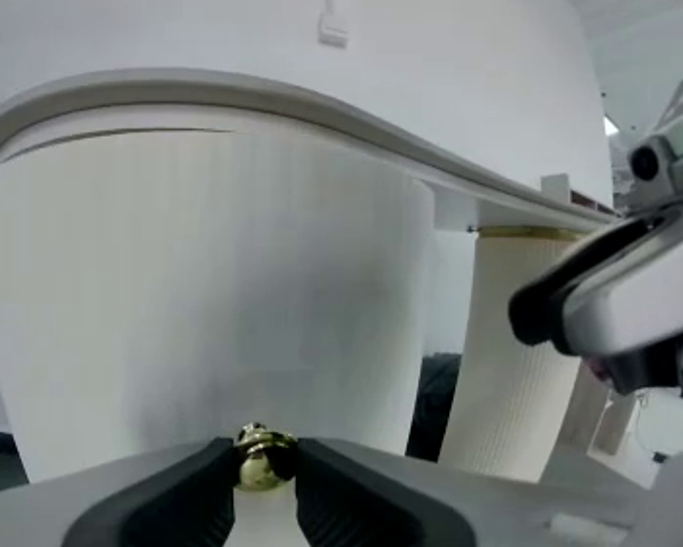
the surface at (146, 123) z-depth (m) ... 0.137
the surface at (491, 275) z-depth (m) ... 0.665
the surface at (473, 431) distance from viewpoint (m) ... 0.649
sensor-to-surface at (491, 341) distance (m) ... 0.630
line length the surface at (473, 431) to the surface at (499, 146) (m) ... 1.001
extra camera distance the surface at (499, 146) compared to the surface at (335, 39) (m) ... 0.325
